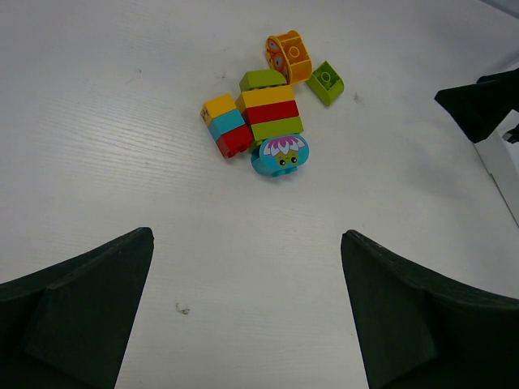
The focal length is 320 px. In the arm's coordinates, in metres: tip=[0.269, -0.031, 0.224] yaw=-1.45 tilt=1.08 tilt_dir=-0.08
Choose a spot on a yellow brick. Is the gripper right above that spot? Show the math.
Yellow brick: pixel (222, 104)
Where the gripper would land: (185, 244)
Gap right in the picture ≈ 0.029 m
Gap up in the picture ≈ 0.148 m
Picture right, in the arm's axes = (cos(yaw), sin(yaw)) = (cos(-1.45), sin(-1.45)) = (0.121, -0.993)
Picture up, in the arm's axes = (-sin(yaw), cos(yaw)) = (0.993, 0.121)
Move = gap right × picture right + gap up × picture up = 0.029 × (0.121, -0.993) + 0.148 × (0.993, 0.121) = (0.150, -0.011) m
New position = tip + move = (0.269, -0.031) + (0.150, -0.011) = (0.419, -0.042) m
Distance to move = √(0.150² + (-0.011)²) = 0.150 m
Lined up (within 0.02 m)? 0.150 ≥ 0.02, so no
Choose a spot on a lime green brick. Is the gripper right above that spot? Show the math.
Lime green brick: pixel (258, 79)
Where the gripper would land: (185, 244)
Gap right in the picture ≈ 0.068 m
Gap up in the picture ≈ 0.184 m
Picture right, in the arm's axes = (cos(yaw), sin(yaw)) = (cos(-1.45), sin(-1.45)) = (0.121, -0.993)
Picture up, in the arm's axes = (-sin(yaw), cos(yaw)) = (0.993, 0.121)
Move = gap right × picture right + gap up × picture up = 0.068 × (0.121, -0.993) + 0.184 × (0.993, 0.121) = (0.191, -0.045) m
New position = tip + move = (0.269, -0.031) + (0.191, -0.045) = (0.460, -0.076) m
Distance to move = √(0.191² + (-0.045)²) = 0.196 m
Lined up (within 0.02 m)? 0.196 ≥ 0.02, so no
